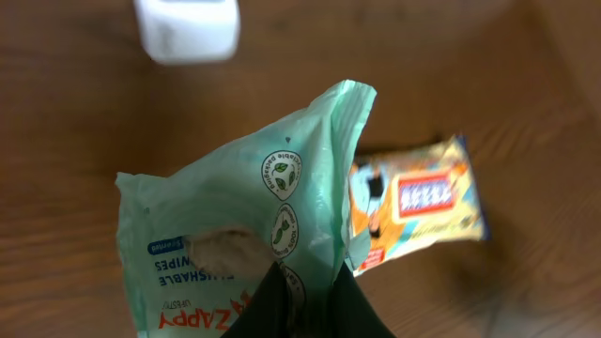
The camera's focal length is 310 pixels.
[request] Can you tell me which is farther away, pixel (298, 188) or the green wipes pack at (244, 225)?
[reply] The green wipes pack at (244, 225).
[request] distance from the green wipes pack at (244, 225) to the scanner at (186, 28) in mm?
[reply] 235 mm.
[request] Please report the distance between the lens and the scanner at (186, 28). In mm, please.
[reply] 271 mm.
